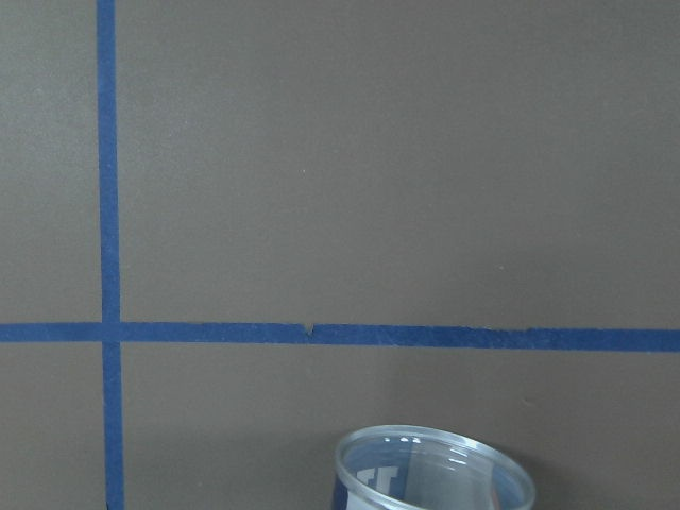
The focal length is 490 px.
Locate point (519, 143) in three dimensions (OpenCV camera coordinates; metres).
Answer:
(0.082, -0.052, 0.226)

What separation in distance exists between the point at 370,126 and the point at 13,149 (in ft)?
0.62

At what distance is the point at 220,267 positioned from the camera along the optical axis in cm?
24.5

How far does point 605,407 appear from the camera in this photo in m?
0.22

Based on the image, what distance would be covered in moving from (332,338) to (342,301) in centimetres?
1.9

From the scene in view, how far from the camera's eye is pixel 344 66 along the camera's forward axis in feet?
0.78

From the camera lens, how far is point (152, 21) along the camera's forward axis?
249mm

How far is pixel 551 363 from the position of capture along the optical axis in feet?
0.74

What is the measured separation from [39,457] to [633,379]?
298 millimetres

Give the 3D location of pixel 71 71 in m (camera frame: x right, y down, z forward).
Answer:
(-0.139, -0.096, 0.255)

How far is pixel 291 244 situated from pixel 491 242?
0.310 ft

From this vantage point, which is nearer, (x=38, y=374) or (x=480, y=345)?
(x=480, y=345)

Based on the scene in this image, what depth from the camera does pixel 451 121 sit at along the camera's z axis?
0.23m

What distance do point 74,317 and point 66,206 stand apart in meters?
0.06

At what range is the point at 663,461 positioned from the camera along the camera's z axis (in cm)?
21.9

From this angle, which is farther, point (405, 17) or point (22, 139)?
point (22, 139)

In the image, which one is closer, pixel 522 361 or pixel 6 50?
pixel 522 361

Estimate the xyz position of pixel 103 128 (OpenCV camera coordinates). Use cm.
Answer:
(-12.1, -6.6, 25.3)

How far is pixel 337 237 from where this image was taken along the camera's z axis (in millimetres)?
238

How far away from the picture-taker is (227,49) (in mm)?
244

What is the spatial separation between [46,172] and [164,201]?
0.07 m
